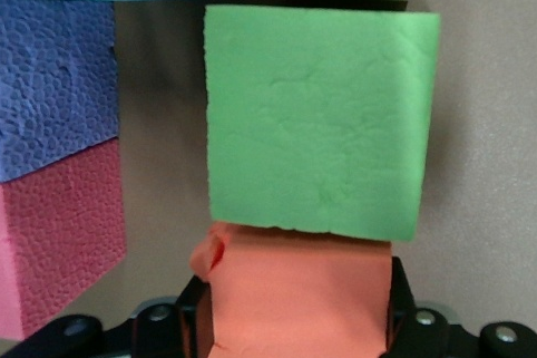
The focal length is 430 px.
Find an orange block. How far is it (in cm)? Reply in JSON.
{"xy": [301, 300], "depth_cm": 12.7}
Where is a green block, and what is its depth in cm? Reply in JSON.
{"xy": [321, 92], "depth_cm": 11.1}
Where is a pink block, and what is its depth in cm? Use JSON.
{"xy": [49, 228], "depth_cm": 15.7}
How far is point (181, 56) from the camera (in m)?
0.177
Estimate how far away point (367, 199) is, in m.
0.116
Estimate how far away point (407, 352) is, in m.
0.093
